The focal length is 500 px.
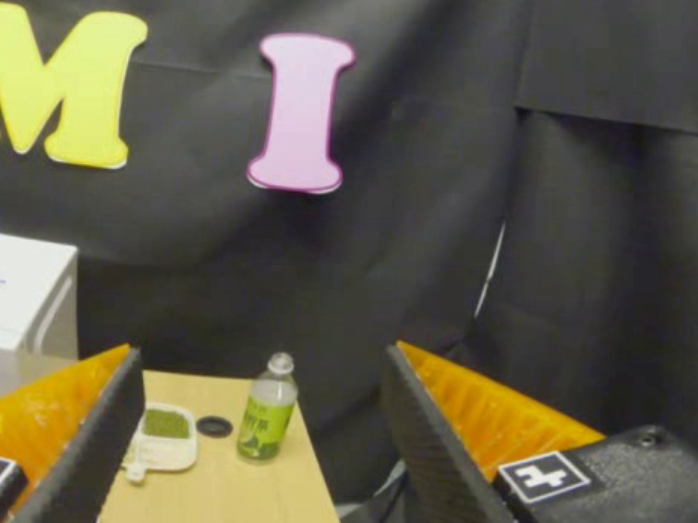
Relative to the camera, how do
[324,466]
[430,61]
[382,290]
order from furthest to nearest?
[324,466]
[382,290]
[430,61]

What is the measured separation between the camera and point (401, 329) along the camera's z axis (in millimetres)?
1042

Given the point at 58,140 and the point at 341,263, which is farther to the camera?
the point at 341,263

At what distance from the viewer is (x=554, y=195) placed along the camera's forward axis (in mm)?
829

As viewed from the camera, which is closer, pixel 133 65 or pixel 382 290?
pixel 133 65

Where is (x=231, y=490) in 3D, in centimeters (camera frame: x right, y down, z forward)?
(-13.3, 35.2, 56.2)

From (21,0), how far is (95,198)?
0.439 metres

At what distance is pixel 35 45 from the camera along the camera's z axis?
621 mm

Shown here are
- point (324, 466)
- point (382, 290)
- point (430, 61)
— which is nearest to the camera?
point (430, 61)

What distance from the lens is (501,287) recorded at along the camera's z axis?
97.6 centimetres

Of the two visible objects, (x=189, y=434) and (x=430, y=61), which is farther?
(x=430, y=61)

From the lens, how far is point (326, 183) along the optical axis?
0.863 m

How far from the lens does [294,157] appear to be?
830 millimetres

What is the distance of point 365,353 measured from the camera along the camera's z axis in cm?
104.1

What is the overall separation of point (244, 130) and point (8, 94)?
441 millimetres

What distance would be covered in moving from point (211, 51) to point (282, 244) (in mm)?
418

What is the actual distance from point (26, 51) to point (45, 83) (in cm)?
7.8

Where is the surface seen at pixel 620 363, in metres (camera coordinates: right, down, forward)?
(0.443, 0.208, 0.680)

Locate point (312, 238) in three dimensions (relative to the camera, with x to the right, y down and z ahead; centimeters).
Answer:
(-6.7, -4.7, 90.1)

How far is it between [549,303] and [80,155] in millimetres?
892

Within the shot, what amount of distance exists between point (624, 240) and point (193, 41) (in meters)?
0.816

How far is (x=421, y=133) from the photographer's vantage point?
0.885 m

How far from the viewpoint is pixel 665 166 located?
0.606m
